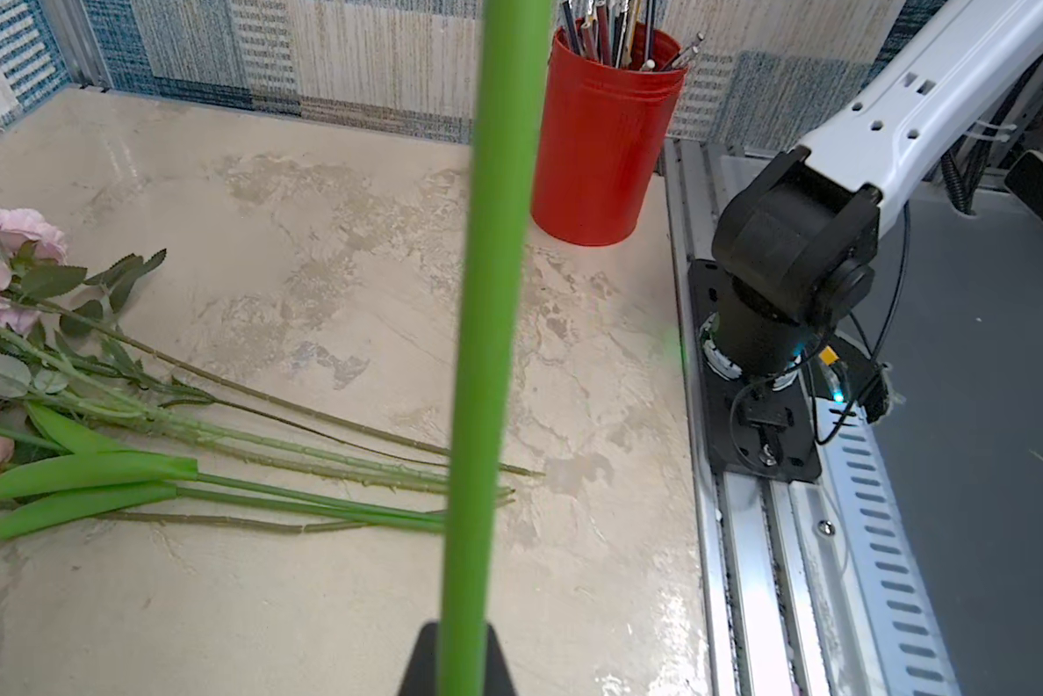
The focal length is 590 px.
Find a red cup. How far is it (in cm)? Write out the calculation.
Position in the image: (606, 107)
Edges: (562, 239), (615, 69)
Apparent size = √((615 - 562)² + (239 - 69)²) = 178 px
True size ≈ 14.9 cm
Depth = focal length × true size / apparent size = 590 × 14.9 / 178 = 49.4 cm
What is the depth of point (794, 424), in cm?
41.6
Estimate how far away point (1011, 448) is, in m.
0.418
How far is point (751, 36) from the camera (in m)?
0.595
